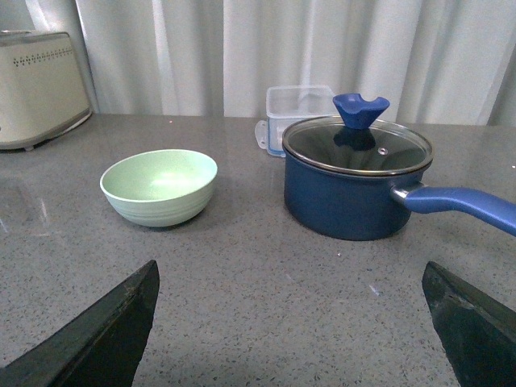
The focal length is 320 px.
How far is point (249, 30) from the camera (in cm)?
65.4
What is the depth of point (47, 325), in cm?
26.6
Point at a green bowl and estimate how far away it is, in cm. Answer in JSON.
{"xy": [159, 185], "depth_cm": 43.6}
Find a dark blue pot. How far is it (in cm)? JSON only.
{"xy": [356, 178], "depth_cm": 31.2}
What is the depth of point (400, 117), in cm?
74.3
